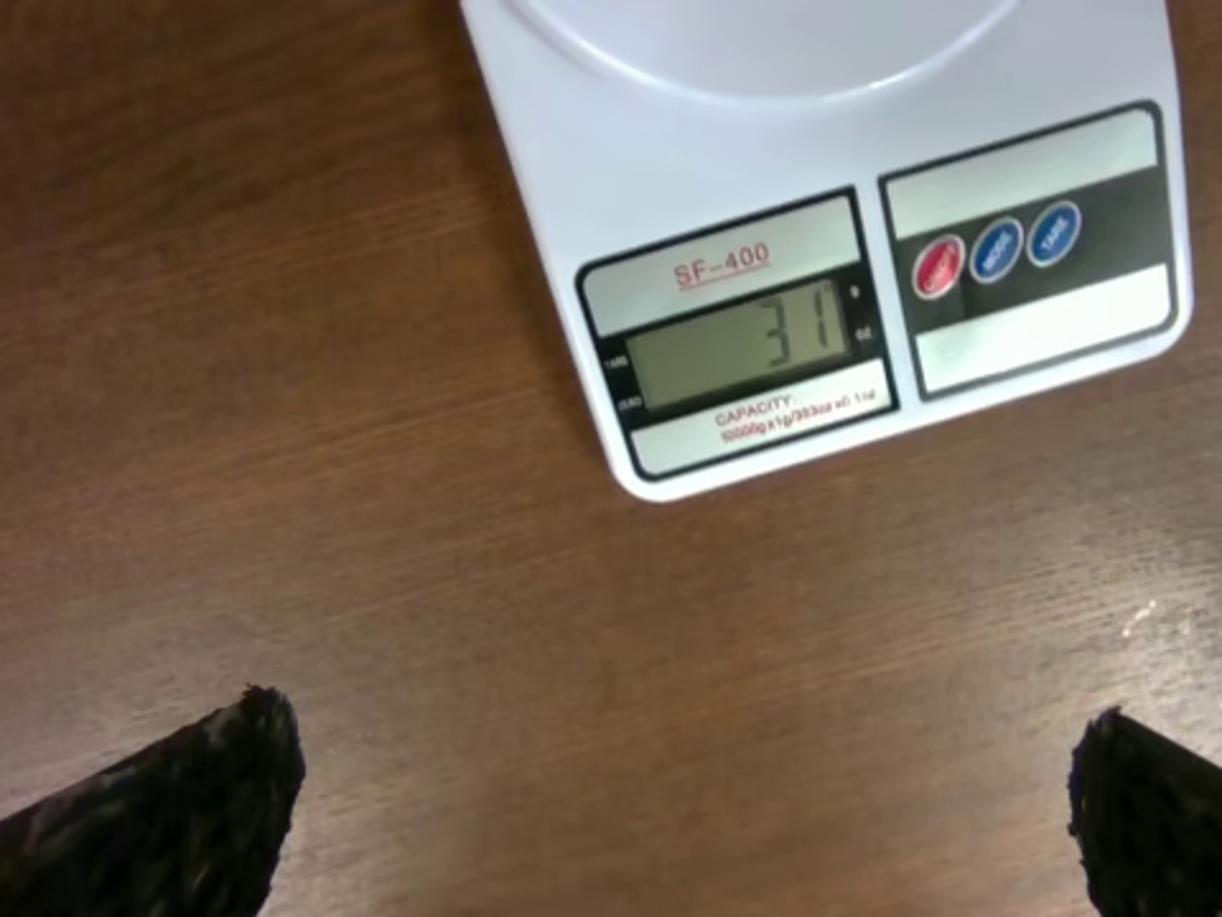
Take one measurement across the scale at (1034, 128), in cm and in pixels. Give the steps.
True span ≈ 15.2 cm
Edge pixels: (540, 259), (1175, 73)
Span in the image = sqrt((1175 - 540)^2 + (259 - 73)^2) = 662 px
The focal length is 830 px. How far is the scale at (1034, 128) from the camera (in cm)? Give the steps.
Distance = focal length * true span / span in the image = 830 * 15.2 / 662 = 19.1 cm
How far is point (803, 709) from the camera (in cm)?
23.9
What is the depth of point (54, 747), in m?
0.23
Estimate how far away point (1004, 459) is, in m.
0.23
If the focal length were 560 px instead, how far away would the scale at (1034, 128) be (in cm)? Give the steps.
Distance = focal length * true span / span in the image = 560 * 15.2 / 662 = 12.9 cm
